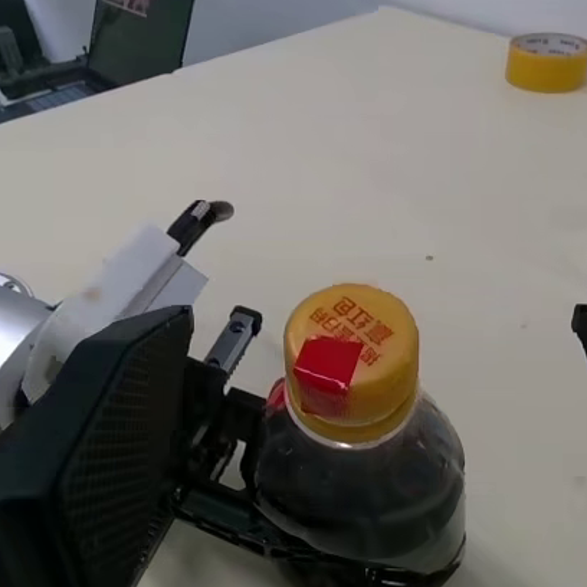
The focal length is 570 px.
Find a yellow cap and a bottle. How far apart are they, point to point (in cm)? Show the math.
Yellow cap: at (353, 333), depth ≈ 12.7 cm
Bottle: at (358, 466), depth ≈ 14.1 cm
Offset across the image ≈ 3.5 cm
Depth offset = 14.1 - 12.7 = 1.4 cm
Distance = √(offset across the image² + depth offset²) = √(3.5² + 1.4²) = 3.8 cm
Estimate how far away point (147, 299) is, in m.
0.17
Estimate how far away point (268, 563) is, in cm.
23.4
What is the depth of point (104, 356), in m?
0.07
